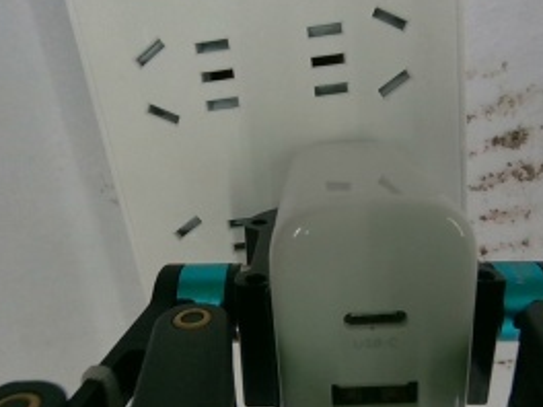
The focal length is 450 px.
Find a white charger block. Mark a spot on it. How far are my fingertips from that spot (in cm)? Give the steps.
Where the fingertips would meet: at (339, 245), depth ≈ 11.2 cm
White charger block: at (373, 245), depth ≈ 6.3 cm
Ahead = object depth - fingertip depth = 6.3 - 11.2 = -4.9 cm
Right of the fingertips ≈ 0.1 cm
Down from the fingertips ≈ -0.3 cm
Distance = sqrt(ahead^2 + right^2 + down^2) = sqrt((-4.9)^2 + 0.1^2 + (-0.3)^2) = 4.9 cm
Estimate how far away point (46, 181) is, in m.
0.141
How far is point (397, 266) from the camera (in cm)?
6.4
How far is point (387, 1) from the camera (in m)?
0.095
